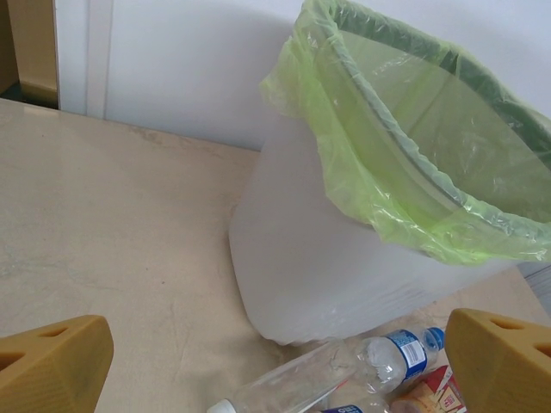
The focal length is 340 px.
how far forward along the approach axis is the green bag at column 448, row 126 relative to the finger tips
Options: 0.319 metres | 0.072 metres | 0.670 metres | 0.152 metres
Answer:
0.319 metres
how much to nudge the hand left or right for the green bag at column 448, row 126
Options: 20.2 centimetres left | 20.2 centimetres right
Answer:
20.2 centimetres right
